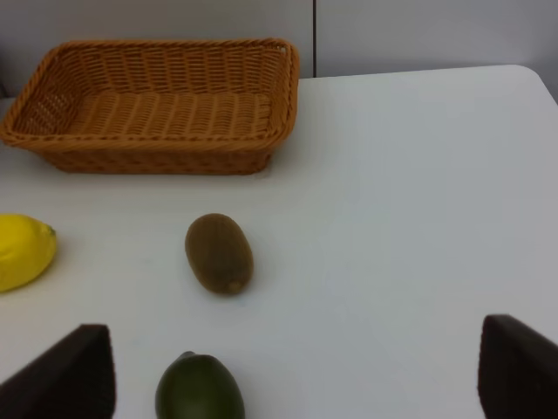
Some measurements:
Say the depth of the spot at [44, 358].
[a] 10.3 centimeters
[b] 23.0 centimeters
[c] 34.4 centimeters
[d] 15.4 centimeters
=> [a] 10.3 centimeters
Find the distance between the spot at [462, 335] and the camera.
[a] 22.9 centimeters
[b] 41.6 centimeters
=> [b] 41.6 centimeters
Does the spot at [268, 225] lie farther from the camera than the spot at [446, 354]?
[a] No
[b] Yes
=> [b] Yes
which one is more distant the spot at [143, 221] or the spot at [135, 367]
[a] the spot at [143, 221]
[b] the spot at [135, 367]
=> [a] the spot at [143, 221]
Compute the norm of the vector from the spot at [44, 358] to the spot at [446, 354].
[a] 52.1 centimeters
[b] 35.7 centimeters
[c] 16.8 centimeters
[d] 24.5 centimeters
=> [b] 35.7 centimeters
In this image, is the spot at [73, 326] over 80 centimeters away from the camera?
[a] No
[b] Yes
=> [a] No
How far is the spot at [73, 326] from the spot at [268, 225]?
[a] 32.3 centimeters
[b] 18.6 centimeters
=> [b] 18.6 centimeters
